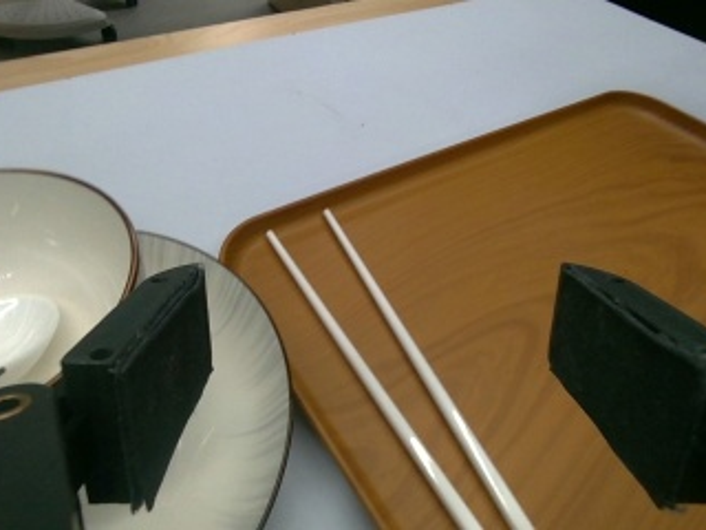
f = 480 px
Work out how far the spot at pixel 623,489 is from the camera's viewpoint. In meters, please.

0.190 m.

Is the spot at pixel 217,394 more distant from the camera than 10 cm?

Yes.

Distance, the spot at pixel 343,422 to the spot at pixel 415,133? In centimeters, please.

My estimate is 22.7 cm.

